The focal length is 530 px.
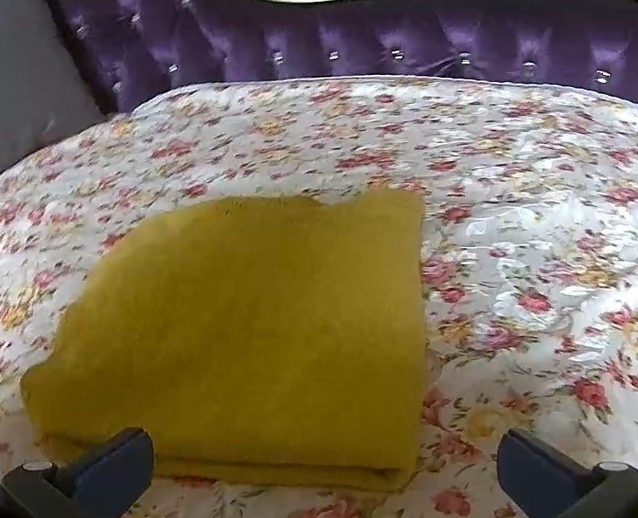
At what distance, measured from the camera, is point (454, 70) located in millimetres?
652

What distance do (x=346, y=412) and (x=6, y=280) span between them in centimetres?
32.1

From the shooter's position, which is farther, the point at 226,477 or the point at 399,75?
the point at 399,75

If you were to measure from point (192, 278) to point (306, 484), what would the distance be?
0.507ft

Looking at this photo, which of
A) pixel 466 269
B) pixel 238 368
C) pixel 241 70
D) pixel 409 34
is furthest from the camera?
pixel 241 70

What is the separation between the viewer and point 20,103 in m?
0.646

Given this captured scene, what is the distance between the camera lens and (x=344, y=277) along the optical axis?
0.297 metres

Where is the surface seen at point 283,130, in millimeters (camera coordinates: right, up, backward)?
(-39, 145, -584)

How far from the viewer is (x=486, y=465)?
196 millimetres

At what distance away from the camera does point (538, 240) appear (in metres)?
0.358

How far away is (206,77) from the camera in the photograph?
81.0 cm

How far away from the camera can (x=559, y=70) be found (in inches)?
23.09

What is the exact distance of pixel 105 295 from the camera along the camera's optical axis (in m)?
0.307

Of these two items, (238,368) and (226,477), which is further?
(238,368)

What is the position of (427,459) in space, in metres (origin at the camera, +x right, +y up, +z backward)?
(0.045, -0.082, -0.205)

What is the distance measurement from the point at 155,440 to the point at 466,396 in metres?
0.143

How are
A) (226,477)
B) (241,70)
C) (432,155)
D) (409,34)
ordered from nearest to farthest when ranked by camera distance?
1. (226,477)
2. (432,155)
3. (409,34)
4. (241,70)

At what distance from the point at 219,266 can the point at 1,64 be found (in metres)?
0.576

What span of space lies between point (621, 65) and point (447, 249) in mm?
422

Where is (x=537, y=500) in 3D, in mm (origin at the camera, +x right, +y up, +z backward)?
(47, -51, -97)

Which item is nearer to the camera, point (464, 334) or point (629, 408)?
point (629, 408)

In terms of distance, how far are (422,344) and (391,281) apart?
4.8 cm

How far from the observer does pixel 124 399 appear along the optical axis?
23.6 cm
